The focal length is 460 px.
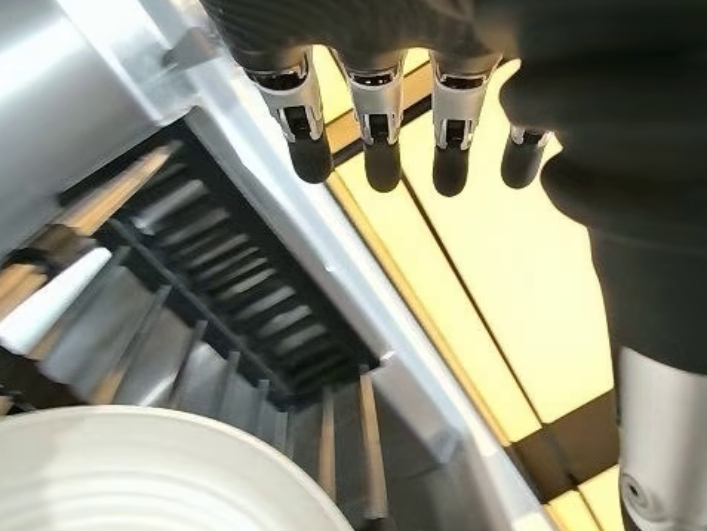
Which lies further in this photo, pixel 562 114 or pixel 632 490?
pixel 632 490

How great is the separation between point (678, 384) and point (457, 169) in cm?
12.5

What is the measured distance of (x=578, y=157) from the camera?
0.060 m

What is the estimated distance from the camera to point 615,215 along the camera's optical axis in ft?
0.191

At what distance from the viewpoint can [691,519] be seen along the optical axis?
0.285 ft

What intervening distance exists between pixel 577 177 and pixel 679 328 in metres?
0.026

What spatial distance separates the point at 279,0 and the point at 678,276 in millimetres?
76

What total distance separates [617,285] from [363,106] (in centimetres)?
11.3

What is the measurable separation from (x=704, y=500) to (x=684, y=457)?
0.053 ft

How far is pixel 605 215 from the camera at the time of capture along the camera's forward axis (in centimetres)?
6.0

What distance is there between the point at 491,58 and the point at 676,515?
0.111 metres

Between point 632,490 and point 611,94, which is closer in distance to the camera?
point 611,94

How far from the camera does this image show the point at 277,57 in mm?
104

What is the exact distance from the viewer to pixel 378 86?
14.7cm

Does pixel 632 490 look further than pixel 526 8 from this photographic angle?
Yes

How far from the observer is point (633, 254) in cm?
6.0

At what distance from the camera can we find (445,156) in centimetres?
17.4

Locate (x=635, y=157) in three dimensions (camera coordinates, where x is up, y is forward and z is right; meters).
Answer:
(0.013, 0.054, 0.034)

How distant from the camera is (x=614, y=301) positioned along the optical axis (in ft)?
0.228

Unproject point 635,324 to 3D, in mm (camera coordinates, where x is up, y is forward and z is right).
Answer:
(-9, 68, 44)

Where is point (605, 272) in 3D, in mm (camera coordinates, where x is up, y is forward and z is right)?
(-1, 68, 39)
